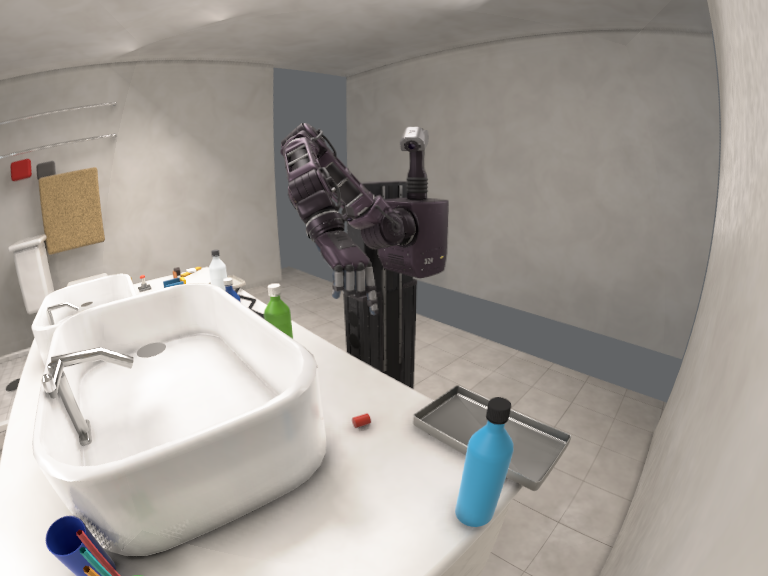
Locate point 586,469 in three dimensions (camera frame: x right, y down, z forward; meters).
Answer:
(1.009, 0.904, 1.428)

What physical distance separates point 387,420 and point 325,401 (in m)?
0.15

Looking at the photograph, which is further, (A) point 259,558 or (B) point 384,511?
(B) point 384,511

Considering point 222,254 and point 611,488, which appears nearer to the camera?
point 611,488

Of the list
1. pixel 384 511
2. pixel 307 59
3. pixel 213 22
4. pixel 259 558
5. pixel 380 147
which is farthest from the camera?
pixel 380 147

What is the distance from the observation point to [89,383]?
69.8cm

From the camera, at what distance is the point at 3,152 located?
1.78 metres

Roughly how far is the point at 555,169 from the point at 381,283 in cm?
245.5

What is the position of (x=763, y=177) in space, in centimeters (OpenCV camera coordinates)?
(82.3, -24.0, 43.3)

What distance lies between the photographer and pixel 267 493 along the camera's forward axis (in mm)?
468

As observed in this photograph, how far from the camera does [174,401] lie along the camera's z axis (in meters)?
0.68

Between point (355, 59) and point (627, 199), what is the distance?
3.27 meters

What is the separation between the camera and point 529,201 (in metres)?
3.08

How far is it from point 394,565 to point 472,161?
3569 millimetres

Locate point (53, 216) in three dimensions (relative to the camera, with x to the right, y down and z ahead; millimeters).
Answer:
(-2981, -645, 2209)

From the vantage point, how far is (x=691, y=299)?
84.40 inches

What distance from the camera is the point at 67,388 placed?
490 mm

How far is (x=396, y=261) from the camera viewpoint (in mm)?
1058

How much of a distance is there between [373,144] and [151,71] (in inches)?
111.91

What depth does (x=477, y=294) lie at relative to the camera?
3770mm

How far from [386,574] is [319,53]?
4.24 meters

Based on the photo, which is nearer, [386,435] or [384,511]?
[384,511]

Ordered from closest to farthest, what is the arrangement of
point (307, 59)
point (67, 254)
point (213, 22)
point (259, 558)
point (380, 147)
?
1. point (259, 558)
2. point (213, 22)
3. point (67, 254)
4. point (307, 59)
5. point (380, 147)
